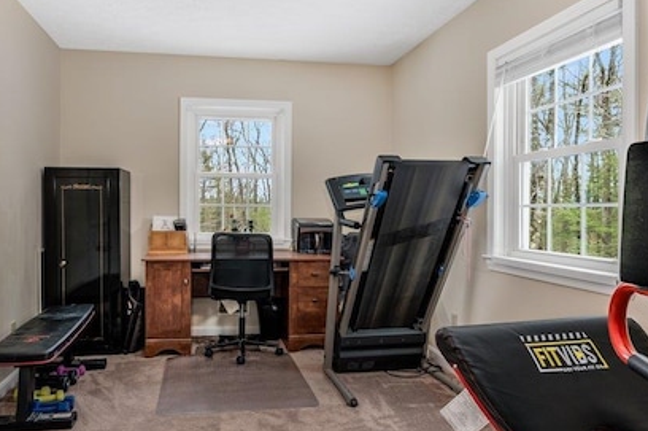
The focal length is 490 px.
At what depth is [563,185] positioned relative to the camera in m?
2.88

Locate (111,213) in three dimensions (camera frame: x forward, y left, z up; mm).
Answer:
(3810, 1722, 14)

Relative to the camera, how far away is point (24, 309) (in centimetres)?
343

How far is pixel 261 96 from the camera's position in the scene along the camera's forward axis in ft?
15.2

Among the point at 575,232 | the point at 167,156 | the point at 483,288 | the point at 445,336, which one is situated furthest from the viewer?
the point at 167,156

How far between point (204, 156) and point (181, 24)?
1.38 meters

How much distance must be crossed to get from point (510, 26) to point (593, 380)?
7.99 feet

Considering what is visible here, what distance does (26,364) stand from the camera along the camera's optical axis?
252 cm

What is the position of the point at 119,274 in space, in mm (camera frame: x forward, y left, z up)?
(3913, 1684, -480)

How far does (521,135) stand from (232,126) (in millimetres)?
2664

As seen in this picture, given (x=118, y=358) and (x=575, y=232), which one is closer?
(x=575, y=232)

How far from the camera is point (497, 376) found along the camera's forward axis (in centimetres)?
119

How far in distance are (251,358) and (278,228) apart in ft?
4.36

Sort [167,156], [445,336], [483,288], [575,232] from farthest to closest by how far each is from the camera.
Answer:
[167,156] > [483,288] > [575,232] > [445,336]

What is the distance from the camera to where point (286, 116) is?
4.72 m

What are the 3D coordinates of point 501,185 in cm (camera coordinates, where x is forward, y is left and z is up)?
(328, -113, 21)

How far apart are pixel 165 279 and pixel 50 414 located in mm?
1320

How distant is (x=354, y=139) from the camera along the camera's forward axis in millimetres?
4943

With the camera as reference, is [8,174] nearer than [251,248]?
Yes

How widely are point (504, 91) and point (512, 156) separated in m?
0.42

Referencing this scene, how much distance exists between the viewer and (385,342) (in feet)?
11.3

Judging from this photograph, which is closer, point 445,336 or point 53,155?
point 445,336

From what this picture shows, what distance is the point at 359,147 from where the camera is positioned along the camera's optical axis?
4958mm
